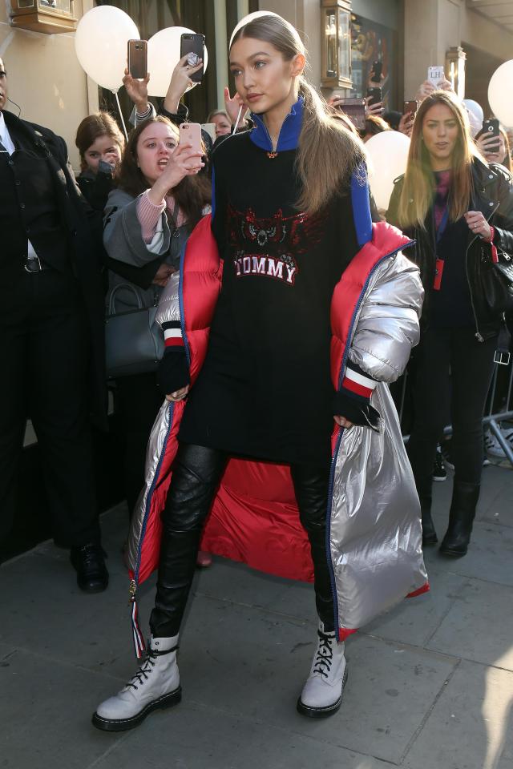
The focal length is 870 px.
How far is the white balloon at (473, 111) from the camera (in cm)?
710.2
